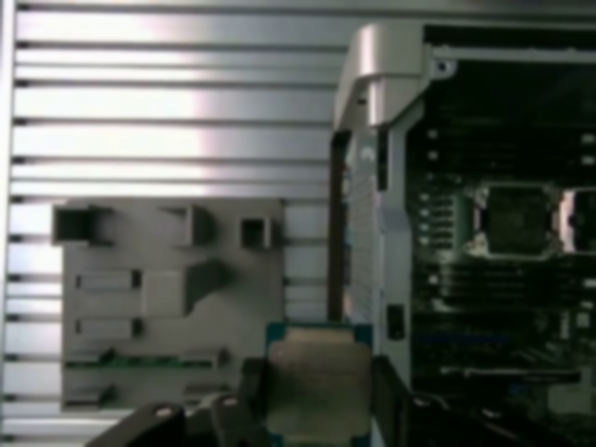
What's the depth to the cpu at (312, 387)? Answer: 15.0 centimetres
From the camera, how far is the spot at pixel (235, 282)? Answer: 36.6 centimetres
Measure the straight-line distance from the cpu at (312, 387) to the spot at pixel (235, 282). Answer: 22.7 centimetres
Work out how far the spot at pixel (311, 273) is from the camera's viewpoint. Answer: 37.4 centimetres
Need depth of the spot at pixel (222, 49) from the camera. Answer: 38.1 centimetres
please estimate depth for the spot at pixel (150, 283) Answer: 22.6 centimetres
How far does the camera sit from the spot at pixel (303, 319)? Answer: 37.2 centimetres
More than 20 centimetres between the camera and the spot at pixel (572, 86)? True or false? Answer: true
